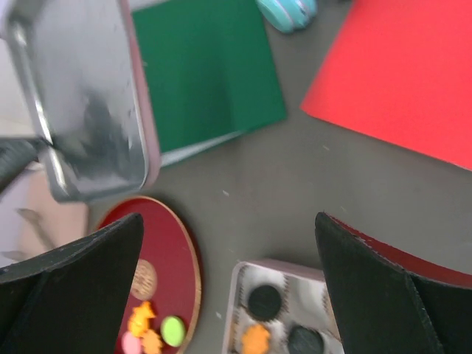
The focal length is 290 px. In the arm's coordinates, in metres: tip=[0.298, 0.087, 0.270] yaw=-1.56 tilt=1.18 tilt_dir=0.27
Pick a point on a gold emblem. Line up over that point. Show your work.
Gold emblem: pixel (144, 279)
Spot straight below the gripper: (338, 236)
Offset right in the image: about -0.345 m
Offset up in the image: about -0.073 m
Image right, in the arm's axes = (cos(yaw), sin(yaw)) = (cos(-1.56), sin(-1.56)) = (0.011, -1.000)
Image up, in the arm's axes = (-sin(yaw), cos(yaw)) = (1.000, 0.011)
Move = offset right * image right + offset up * image up = -0.345 * (0.011, -1.000) + (-0.073) * (1.000, 0.011) = (-0.077, 0.344) m
New position = tip + move = (0.298, 0.087) + (-0.077, 0.344) = (0.221, 0.431) m
Length of the move = sqrt((-0.077)^2 + 0.344^2) = 0.353 m
Lined up already (within 0.02 m)? 0.353 >= 0.02, so no
